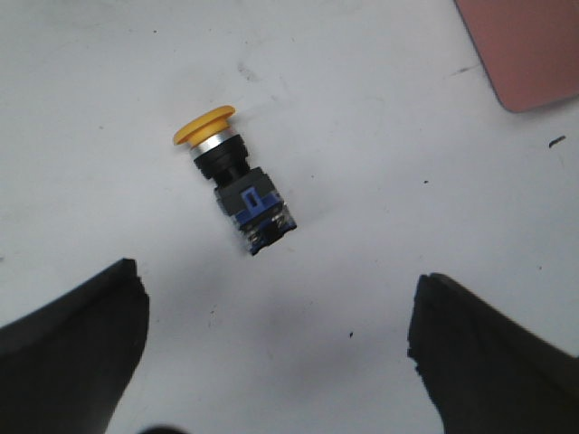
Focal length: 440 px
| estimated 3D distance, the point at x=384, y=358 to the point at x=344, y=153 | 12.8 cm |
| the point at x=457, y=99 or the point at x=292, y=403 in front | The point at x=292, y=403 |
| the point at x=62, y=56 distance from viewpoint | 25.8 cm |
